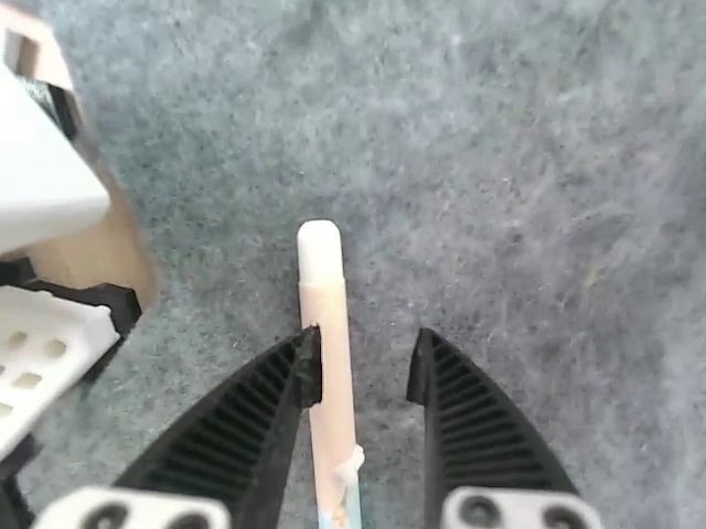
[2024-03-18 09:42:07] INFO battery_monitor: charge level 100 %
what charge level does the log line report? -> 100 %
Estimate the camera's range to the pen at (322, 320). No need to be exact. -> roughly 5 inches
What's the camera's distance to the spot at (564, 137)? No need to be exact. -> roughly 5 inches
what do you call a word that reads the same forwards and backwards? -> a palindrome
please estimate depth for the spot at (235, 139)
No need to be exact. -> roughly 5 inches
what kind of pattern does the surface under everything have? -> mottled, cloudy grey
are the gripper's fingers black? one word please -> yes
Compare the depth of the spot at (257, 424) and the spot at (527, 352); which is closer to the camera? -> the spot at (257, 424)
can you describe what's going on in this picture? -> a slim pen-like stick with a white end and a peach body lies on a grey surface, partly between two black gripper fingers. on the left edge there are some white and black parts, one of them with holes in it, next to something tan.
